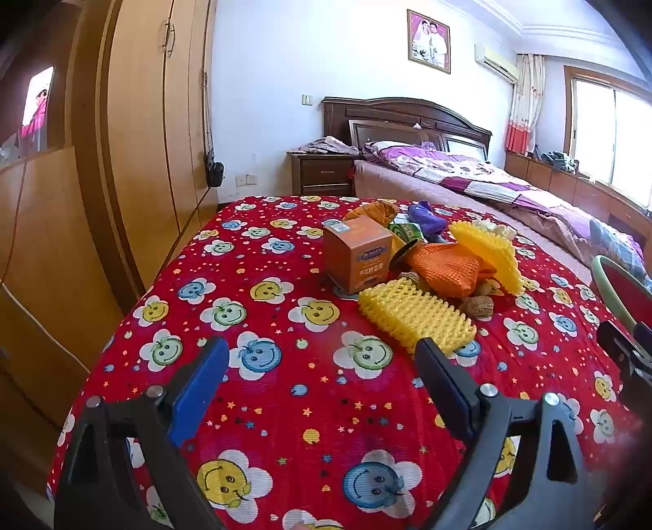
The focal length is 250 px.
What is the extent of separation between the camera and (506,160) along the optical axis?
8.306ft

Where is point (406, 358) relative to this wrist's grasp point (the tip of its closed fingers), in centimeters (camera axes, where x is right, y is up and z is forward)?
(5.5, -2.4, 2.2)

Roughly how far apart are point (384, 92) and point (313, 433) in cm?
244.8

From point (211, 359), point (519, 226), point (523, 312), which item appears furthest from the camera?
point (519, 226)

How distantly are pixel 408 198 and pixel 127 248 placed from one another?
47.70 inches

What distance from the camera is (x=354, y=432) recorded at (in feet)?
0.367

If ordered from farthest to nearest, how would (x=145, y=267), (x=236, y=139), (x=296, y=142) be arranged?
(x=296, y=142)
(x=236, y=139)
(x=145, y=267)

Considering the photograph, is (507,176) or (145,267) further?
(507,176)

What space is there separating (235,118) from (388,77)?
4.605ft

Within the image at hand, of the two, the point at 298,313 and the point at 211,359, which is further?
the point at 298,313

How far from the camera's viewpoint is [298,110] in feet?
5.652

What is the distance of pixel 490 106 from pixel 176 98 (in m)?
3.269

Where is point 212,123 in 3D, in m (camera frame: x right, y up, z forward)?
(-0.861, 1.133, 1.564)

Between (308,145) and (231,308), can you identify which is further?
(308,145)

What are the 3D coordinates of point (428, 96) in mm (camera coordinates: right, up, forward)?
(1047, 1724, 1904)

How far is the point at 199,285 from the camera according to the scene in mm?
221

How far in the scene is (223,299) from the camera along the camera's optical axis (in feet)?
0.671

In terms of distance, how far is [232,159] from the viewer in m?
1.775

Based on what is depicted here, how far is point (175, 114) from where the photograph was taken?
0.710 meters

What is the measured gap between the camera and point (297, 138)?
1842 mm

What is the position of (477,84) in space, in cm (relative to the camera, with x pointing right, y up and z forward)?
(181.5, 217.5, 190.1)

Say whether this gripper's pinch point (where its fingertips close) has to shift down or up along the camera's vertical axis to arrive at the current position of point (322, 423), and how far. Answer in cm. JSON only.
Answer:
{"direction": "down", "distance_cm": 4.8}

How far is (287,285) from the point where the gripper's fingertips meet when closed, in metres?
0.101

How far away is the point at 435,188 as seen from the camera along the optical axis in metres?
1.138

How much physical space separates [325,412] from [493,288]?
0.678 ft

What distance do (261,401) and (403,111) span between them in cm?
247.3

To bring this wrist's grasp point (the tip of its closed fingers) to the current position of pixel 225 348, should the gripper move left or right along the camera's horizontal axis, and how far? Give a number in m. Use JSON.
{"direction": "left", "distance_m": 0.044}
